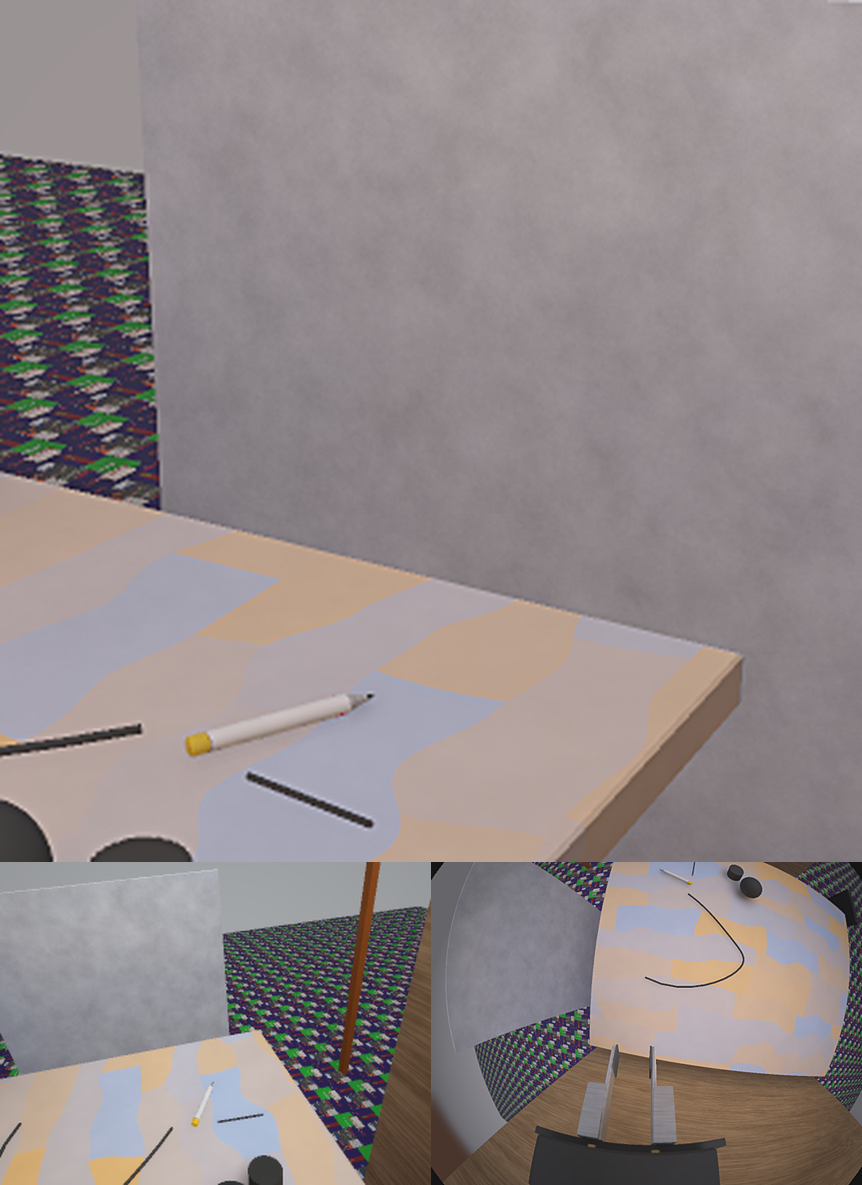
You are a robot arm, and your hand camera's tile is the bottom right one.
d_depth(the pen at pixel (677, 877), the ball at pixel (751, 888)): 0.060 m.
depth to the cap at pixel (735, 873): 0.221 m.
point (567, 917) range from camera: 0.592 m.
camera range to point (726, 1092): 0.333 m.
spatial distance point (567, 917) to the pen at pixel (677, 877): 0.577 m.
line length point (487, 966) to the ball at pixel (751, 888): 0.730 m.
